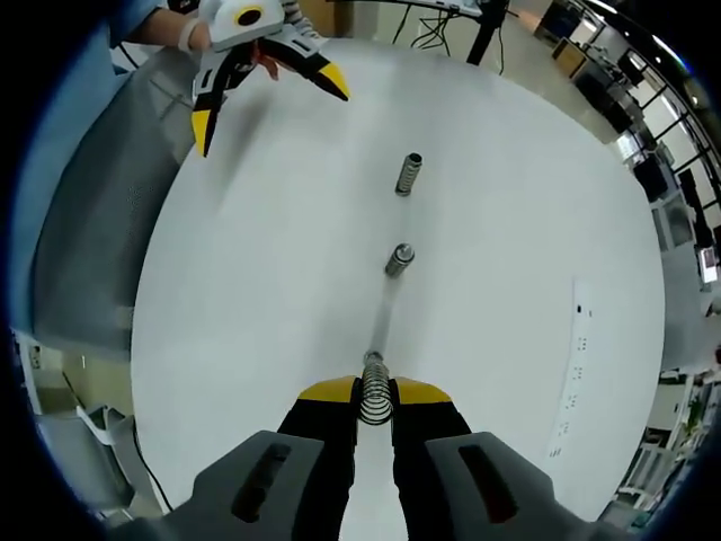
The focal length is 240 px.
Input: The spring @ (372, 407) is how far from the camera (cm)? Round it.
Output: Approx. 10 cm
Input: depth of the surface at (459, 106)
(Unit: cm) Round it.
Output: Approx. 28 cm
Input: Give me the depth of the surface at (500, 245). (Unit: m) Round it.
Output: Approx. 0.24 m
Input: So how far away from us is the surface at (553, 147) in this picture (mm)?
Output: Approx. 291 mm
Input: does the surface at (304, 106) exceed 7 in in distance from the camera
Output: Yes
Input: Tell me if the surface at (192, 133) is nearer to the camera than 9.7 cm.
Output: No
